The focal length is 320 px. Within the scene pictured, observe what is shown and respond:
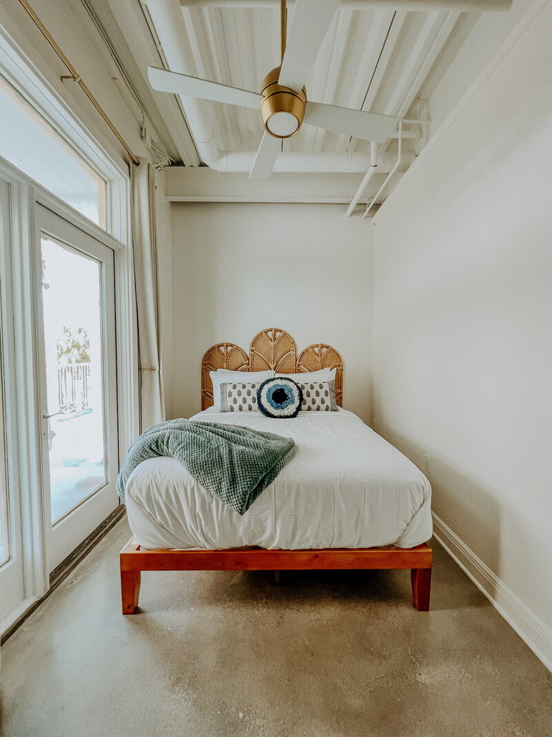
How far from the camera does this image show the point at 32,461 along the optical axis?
61.8 inches

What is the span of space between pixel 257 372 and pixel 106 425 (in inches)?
56.7

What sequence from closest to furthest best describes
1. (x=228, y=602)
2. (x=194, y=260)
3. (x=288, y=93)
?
1. (x=288, y=93)
2. (x=228, y=602)
3. (x=194, y=260)

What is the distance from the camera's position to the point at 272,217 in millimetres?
3416

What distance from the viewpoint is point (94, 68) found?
1959 mm

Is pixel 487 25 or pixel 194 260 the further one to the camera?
pixel 194 260

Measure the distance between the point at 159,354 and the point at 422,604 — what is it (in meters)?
2.38

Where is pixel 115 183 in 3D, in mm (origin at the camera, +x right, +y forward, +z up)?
(-1246, 2516, 1436)

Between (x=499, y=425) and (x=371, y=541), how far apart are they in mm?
827

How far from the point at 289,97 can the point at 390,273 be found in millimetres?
1988

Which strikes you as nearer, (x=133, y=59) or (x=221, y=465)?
(x=221, y=465)

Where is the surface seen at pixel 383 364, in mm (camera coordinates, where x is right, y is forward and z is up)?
(1053, 3180, 41)

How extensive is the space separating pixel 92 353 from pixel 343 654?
219 cm

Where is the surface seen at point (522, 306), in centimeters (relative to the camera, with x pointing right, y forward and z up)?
(107, 141, 27)

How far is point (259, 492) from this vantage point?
1.45 meters

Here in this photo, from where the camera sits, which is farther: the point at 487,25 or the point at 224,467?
the point at 487,25

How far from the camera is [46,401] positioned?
5.56 feet

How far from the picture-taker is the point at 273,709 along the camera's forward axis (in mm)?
1100

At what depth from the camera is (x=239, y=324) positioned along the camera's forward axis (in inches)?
137

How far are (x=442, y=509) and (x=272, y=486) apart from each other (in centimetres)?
132

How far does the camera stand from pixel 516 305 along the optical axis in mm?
1447

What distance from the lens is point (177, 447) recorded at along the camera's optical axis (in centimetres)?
157

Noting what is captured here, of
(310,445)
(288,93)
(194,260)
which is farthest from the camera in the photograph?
(194,260)
